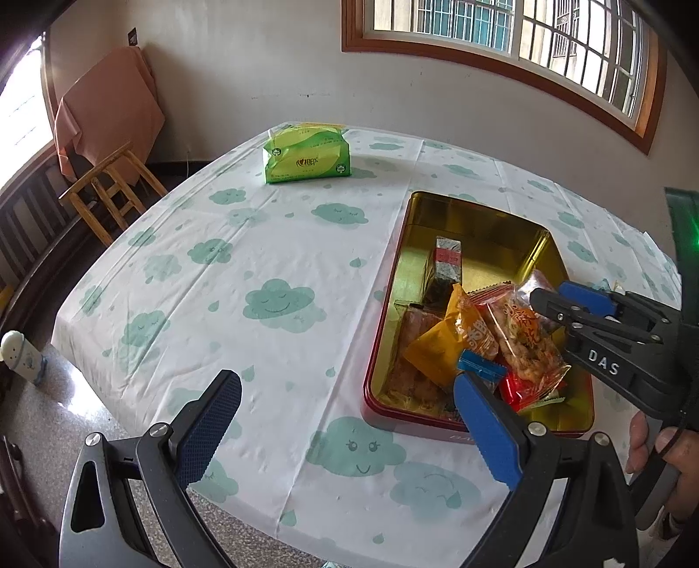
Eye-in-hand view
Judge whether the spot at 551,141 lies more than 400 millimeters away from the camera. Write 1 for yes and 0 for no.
1

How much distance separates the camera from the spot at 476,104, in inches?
32.8 inches

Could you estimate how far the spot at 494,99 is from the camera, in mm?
781 millimeters

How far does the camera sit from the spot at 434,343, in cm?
17.7 centimeters

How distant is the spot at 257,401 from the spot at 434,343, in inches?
5.4 inches

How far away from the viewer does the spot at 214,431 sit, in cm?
7.9 centimeters

